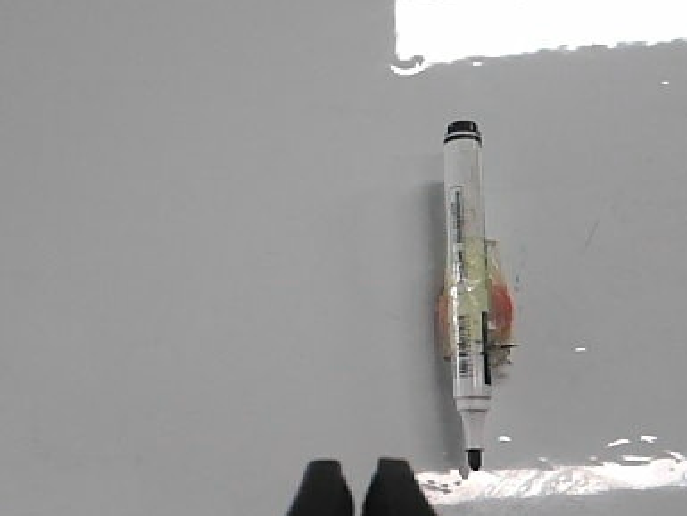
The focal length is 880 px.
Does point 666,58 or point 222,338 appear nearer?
point 222,338

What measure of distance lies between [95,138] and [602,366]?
232 mm

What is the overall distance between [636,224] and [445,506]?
14.2 cm

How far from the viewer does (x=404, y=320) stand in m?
0.35

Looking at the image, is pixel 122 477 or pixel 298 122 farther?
pixel 298 122

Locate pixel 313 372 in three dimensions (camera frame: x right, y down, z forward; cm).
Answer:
(-1.2, 4.5, 34.7)

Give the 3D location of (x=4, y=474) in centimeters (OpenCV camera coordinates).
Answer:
(-12.7, 8.1, 33.4)

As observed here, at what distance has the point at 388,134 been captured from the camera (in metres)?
0.38

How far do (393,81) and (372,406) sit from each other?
0.477 feet

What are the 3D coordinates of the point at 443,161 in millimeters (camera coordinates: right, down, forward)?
(43, -41, 378)

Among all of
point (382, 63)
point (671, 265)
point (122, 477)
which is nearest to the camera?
point (122, 477)

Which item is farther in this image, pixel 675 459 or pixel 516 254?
pixel 516 254

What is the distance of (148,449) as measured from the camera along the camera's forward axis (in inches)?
13.26

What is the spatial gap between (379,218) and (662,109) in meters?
0.14

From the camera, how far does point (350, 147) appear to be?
1.248 feet

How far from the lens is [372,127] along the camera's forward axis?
0.38 meters

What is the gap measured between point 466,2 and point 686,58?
0.332ft

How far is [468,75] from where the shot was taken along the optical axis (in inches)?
15.45

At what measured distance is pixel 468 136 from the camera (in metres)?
0.35

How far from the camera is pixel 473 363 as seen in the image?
32.4cm

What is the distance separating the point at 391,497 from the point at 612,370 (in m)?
0.27

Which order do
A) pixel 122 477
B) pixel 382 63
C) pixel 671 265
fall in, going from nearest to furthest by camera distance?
1. pixel 122 477
2. pixel 671 265
3. pixel 382 63

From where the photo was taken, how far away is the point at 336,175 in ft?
1.23
